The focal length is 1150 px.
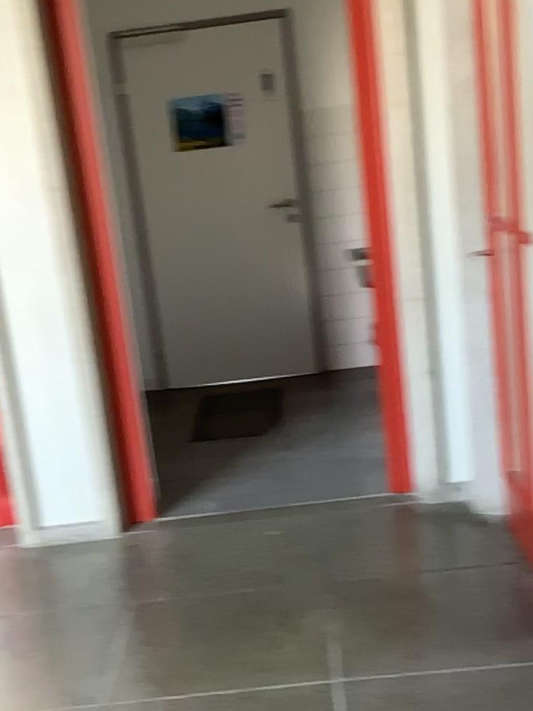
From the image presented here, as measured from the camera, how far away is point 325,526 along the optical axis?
4.35 meters

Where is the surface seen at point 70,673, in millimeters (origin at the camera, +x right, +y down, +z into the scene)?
(-588, 951, 3392)

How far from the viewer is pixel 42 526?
4.53m

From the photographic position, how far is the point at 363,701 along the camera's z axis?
3.05 metres

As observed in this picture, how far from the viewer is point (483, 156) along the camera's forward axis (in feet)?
13.0

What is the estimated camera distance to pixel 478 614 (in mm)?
3505

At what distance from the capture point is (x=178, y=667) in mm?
3347

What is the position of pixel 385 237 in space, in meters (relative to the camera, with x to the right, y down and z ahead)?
(0.44, -0.44, 4.34)

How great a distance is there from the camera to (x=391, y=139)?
4.23 m

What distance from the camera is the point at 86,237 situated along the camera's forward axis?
441cm

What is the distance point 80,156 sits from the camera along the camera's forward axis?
4355mm

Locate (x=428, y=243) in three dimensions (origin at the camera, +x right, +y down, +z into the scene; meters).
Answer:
(0.60, -0.42, 4.34)
